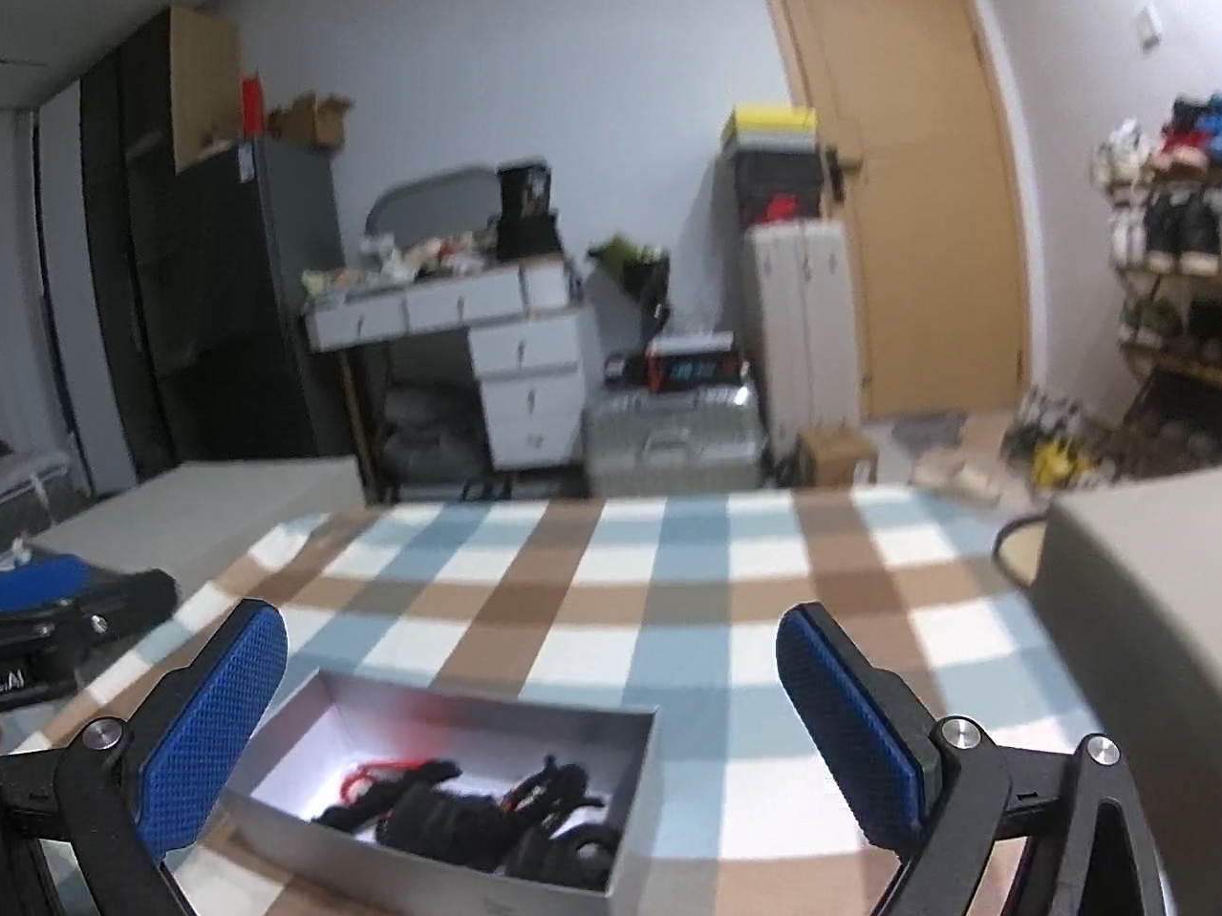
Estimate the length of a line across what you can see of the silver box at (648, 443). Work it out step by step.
True span ≈ 46.8 cm
Opposite edges: (586, 447), (764, 436)
Span in pixels = √((764 - 586)² + (447 - 436)²) = 178 px
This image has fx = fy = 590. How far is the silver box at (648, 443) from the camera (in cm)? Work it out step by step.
Distance from the camera = focal length · true span / span in pixels = 590 · 46.8 / 178 = 155.1 cm
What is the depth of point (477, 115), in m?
2.040
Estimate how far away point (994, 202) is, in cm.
160.4
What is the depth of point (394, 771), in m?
0.270
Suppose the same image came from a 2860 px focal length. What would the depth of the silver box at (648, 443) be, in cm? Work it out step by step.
Distance from the camera = focal length · true span / span in pixels = 2860 · 46.8 / 178 = 752.0 cm
